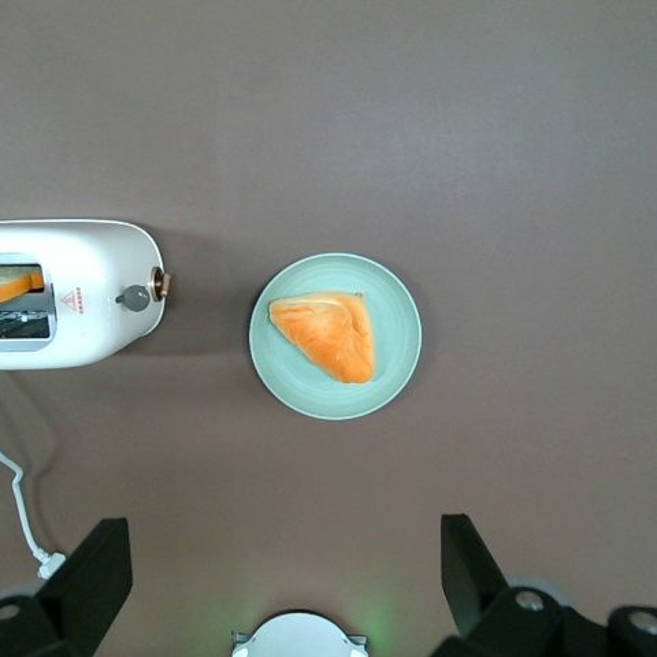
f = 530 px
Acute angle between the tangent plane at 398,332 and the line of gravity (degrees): 75
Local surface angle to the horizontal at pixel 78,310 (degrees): 0
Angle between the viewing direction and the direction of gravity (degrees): 13
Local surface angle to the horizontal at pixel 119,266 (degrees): 86
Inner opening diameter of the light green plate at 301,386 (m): 0.177
